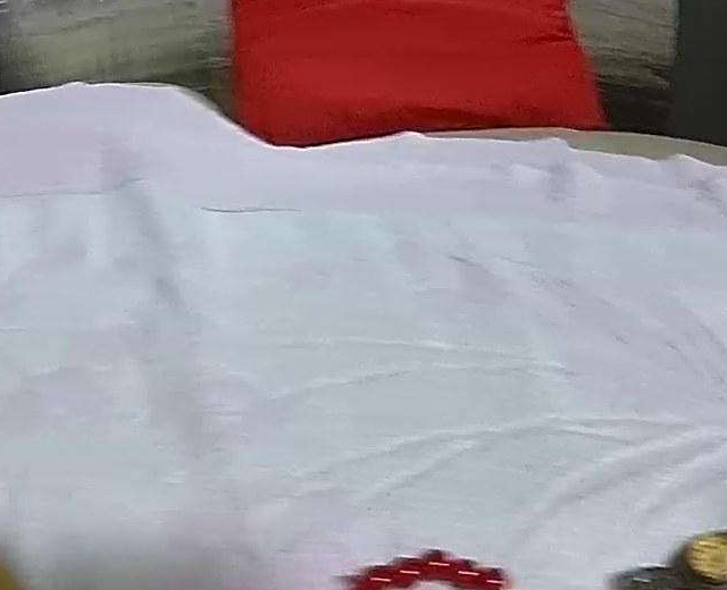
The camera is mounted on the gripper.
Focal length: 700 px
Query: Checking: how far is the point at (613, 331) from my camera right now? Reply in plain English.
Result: The point at (613, 331) sits 31.8cm from the camera.
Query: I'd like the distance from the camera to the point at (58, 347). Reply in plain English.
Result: The depth of the point at (58, 347) is 33.7cm.
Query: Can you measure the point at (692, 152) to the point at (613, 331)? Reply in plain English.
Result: The distance from the point at (692, 152) to the point at (613, 331) is 40.1cm.
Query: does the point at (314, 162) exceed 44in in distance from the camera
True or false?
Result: False.
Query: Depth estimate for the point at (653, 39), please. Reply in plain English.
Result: Along the camera's viewing axis, the point at (653, 39) is 90.7cm out.
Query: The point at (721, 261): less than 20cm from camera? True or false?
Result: False.
